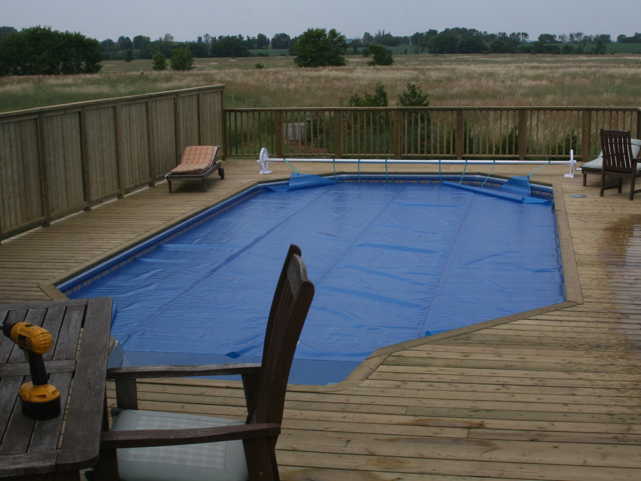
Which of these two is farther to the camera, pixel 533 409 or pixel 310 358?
pixel 310 358

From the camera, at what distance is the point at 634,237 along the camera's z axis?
6824mm

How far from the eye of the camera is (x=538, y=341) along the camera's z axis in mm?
4175

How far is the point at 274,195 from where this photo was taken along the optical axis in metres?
10.7

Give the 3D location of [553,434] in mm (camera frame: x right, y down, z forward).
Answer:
(1016, 848, 3001)

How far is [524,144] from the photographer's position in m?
11.8

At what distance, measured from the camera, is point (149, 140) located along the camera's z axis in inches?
394

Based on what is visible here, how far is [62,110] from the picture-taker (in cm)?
782

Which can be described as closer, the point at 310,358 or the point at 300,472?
the point at 300,472

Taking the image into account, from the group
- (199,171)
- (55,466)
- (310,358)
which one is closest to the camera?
(55,466)

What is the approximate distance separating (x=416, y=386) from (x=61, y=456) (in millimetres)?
2224

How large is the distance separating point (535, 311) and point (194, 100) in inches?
322

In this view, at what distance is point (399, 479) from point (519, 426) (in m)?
0.73

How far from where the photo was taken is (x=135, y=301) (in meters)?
6.14

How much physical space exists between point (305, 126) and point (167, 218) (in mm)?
4906

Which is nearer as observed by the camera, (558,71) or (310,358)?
(310,358)

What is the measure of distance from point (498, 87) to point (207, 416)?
30878 mm

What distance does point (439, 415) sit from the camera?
10.6 feet

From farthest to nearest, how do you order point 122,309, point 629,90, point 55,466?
point 629,90 > point 122,309 > point 55,466

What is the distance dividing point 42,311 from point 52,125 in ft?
18.3

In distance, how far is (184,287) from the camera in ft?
21.3

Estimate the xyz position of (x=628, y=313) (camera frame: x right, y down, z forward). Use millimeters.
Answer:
(2105, 500, 4688)

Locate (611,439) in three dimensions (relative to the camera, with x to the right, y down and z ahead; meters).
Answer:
(1.25, 0.86, 2.95)
